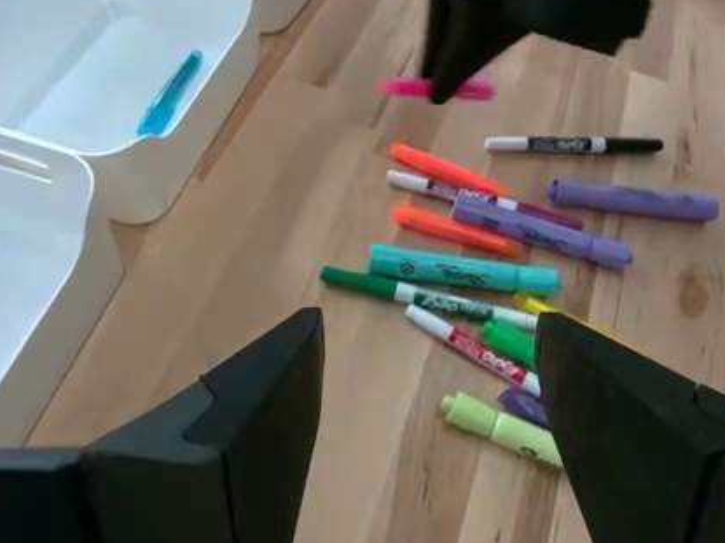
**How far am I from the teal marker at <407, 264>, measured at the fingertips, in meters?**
0.240

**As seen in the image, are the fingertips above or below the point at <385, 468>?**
above

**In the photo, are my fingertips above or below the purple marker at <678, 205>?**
below

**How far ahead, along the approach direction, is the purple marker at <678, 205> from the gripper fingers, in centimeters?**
28.2

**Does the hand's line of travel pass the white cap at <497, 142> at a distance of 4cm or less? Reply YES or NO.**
NO

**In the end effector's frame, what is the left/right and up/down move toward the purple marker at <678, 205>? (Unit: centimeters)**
right by 19.0 and down by 5.4

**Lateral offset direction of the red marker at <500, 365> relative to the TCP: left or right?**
right

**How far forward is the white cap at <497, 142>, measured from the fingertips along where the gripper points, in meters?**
0.323

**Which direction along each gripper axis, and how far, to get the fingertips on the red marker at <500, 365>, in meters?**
right by 0.053, down by 0.123 and forward by 0.187

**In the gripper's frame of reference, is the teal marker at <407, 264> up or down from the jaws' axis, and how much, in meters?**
down by 0.076

